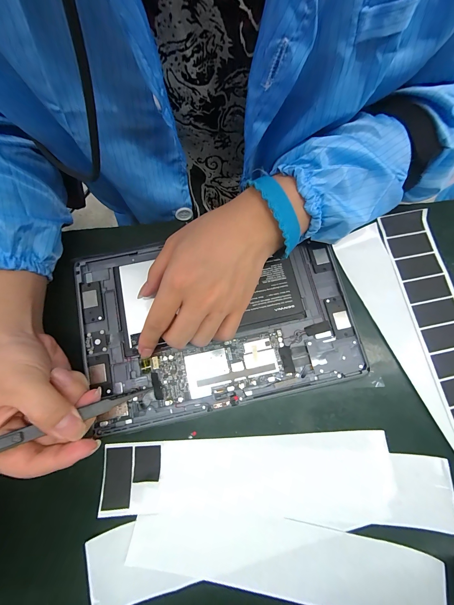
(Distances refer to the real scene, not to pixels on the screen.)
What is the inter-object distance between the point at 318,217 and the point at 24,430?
0.873 feet

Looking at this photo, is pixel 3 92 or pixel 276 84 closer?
pixel 276 84

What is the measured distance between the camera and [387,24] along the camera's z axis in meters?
0.137

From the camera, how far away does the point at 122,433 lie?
214mm

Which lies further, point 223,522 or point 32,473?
point 223,522

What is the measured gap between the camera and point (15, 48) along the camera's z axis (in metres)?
0.146

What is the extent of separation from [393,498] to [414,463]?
3.6cm

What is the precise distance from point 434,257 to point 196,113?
0.297 m

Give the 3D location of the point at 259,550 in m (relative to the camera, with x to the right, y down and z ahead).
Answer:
(0.029, 0.222, 0.219)

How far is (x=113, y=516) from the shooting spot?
0.220m

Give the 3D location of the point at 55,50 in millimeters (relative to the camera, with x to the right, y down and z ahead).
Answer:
(-106, -156, 151)

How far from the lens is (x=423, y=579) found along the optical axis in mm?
206

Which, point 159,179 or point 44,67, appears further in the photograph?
point 159,179

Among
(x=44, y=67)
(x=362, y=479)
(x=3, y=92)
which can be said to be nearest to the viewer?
(x=44, y=67)

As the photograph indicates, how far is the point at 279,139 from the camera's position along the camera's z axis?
211 millimetres

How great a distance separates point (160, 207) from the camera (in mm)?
267

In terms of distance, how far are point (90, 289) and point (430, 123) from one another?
1.091 feet

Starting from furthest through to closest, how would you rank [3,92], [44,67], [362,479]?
[362,479], [3,92], [44,67]

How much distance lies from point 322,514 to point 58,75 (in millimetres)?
400

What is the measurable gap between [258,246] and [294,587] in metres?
0.290

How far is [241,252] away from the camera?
7.52 inches

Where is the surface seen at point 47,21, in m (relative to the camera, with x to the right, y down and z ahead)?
(-0.104, -0.162, 0.141)

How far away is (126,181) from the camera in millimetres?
234
